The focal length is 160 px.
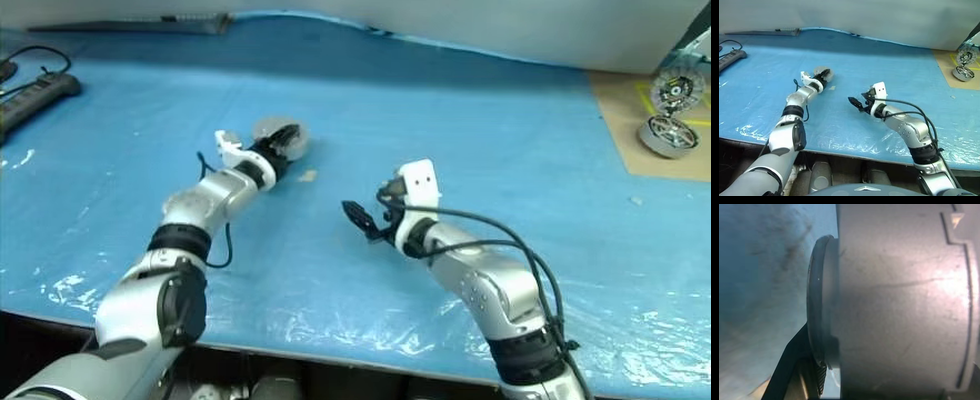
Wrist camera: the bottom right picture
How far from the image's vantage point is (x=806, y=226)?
0.138m

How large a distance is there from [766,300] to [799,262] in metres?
0.044

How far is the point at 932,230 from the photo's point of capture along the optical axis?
0.051 meters

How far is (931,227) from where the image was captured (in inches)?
2.01

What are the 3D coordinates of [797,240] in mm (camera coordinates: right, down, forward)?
(-40, -50, 125)

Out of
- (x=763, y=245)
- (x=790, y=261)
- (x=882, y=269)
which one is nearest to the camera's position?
(x=882, y=269)

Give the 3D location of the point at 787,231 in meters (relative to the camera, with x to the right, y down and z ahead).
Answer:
(-0.044, -0.052, 0.114)

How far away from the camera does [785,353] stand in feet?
0.226

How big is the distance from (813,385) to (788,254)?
0.088 meters

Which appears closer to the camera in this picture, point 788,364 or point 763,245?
point 788,364

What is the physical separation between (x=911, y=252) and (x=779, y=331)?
9.1 centimetres

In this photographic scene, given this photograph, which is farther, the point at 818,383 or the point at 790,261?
the point at 790,261

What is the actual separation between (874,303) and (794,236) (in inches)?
3.97

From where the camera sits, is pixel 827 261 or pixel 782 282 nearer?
pixel 827 261

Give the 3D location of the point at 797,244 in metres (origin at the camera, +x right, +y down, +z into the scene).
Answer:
(-0.040, -0.047, 0.126)

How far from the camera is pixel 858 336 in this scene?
51mm

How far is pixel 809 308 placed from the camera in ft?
0.193

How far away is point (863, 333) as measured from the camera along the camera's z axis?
0.051 metres

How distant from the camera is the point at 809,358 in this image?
0.217 feet

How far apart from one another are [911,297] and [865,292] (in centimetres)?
1.4

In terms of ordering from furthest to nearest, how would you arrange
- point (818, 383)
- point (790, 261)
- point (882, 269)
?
point (790, 261)
point (818, 383)
point (882, 269)

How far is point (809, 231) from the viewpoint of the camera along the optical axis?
14.4 centimetres
